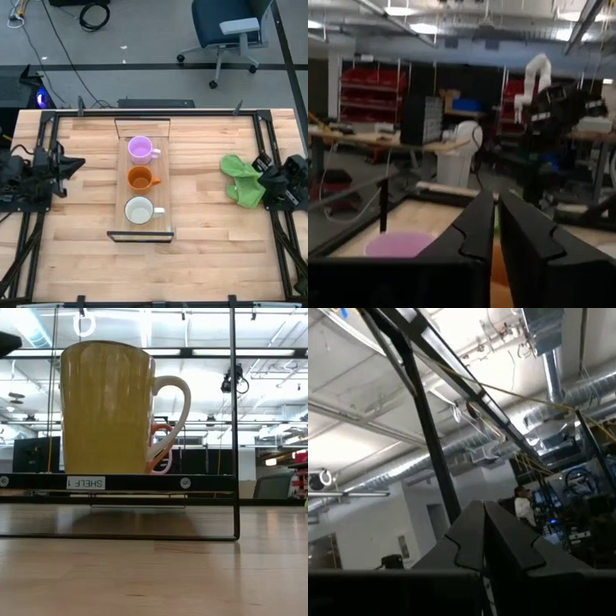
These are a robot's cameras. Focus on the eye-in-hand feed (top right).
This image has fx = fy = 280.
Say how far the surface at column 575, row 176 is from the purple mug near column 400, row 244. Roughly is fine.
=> around 2.7 m
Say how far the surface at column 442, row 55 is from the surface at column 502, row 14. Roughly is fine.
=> around 1.2 m
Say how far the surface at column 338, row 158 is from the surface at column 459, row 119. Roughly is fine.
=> around 2.0 m
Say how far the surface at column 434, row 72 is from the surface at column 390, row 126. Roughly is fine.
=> around 2.3 m
